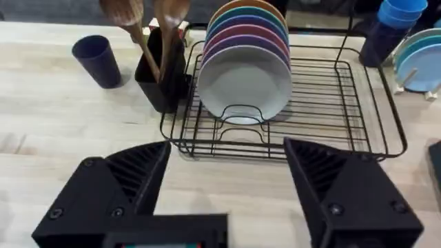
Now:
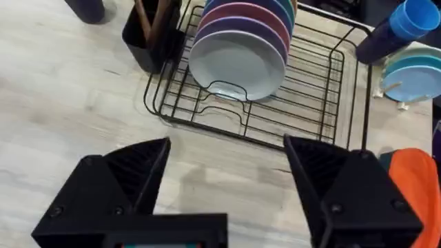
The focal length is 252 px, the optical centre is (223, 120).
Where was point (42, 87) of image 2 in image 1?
[69, 148]
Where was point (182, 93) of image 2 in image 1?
[199, 126]
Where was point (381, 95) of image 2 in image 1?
[402, 89]
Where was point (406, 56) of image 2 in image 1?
[410, 44]
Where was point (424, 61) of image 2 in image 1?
[429, 42]
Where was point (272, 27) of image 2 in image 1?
[267, 38]
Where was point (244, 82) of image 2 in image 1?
[256, 101]
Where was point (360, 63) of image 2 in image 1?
[368, 68]
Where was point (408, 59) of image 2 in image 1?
[413, 45]
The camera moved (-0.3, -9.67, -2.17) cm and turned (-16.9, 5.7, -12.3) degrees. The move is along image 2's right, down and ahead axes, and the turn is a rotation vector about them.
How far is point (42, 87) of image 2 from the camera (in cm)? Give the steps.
Same point in image 1: (69, 148)
Lens distortion: small
Without the rotation = (69, 148) rotated by (16.9, -5.7, 12.3) degrees = (32, 33)
Shift in y = 33 - 87 = -54 px
Pixels from centre = 33 - 120 = -87 px
Depth = (focal length * move down - pixels from centre * move ahead) / shift = (252 * (-9.67) - (-87) * (-2.17)) / (-54) = (-2436.84 - 188.79) / (-54) = -2625.63 / (-54) = 48.6 cm
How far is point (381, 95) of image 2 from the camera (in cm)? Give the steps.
Same point in image 1: (402, 89)
Lens distortion: small
Without the rotation = (402, 89) rotated by (16.9, -5.7, 12.3) degrees = (386, 51)
Shift in y = 51 - 95 = -44 px
Pixels from centre = 51 - 120 = -69 px
Depth = (focal length * move down - pixels from centre * move ahead) / shift = (252 * (-9.67) - (-69) * (-2.17)) / (-44) = (-2436.84 - 149.73) / (-44) = -2586.57 / (-44) = 58.8 cm
